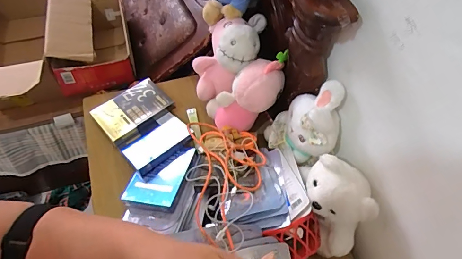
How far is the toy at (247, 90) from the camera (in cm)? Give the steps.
Endpoints: (214, 123), (288, 53)
True size: about 23.7 cm
Size in the image = sqrt((288 - 214)^2 + (123 - 53)^2) = 102 px
Focal length: about 340 px
Distance = focal length * true size / size in the image = 340 * 23.7 / 102 = 79.0 cm
